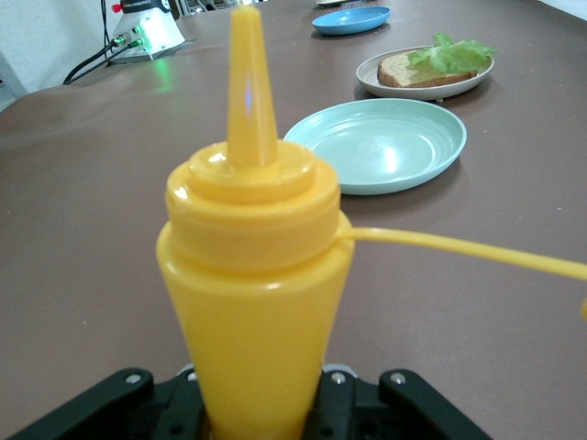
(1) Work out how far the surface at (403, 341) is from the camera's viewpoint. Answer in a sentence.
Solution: From the lens, the surface at (403, 341) is about 23 centimetres away.
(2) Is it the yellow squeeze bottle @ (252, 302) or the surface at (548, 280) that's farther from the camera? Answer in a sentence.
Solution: Between the yellow squeeze bottle @ (252, 302) and the surface at (548, 280), the one lying at greater depth is the surface at (548, 280).
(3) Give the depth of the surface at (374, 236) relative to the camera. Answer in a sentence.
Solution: Along the camera's viewing axis, the surface at (374, 236) is 23 centimetres out.
